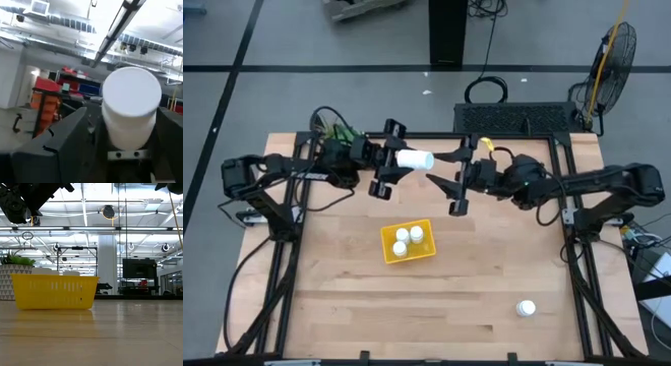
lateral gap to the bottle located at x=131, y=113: 0.5 cm right
